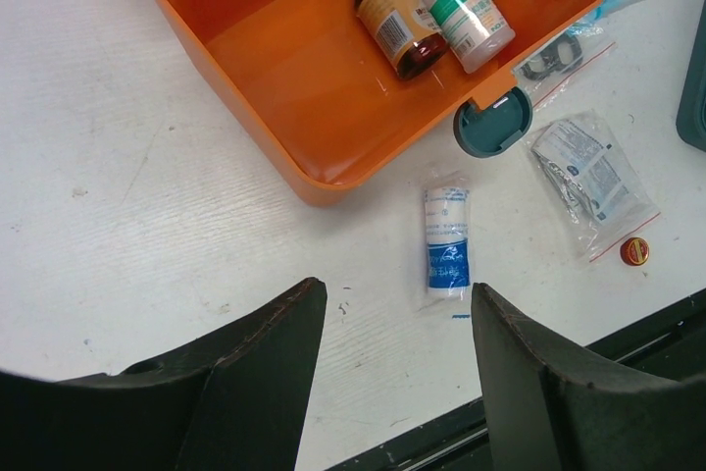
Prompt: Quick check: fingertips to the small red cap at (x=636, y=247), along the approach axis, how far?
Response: 160 mm

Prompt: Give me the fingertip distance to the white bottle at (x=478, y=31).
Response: 236 mm

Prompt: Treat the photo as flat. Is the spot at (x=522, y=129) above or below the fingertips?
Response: above

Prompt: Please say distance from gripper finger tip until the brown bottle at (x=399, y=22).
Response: 220 mm

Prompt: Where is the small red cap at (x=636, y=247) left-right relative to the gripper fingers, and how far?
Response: right by 210 mm

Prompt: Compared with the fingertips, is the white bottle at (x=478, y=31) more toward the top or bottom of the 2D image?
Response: top

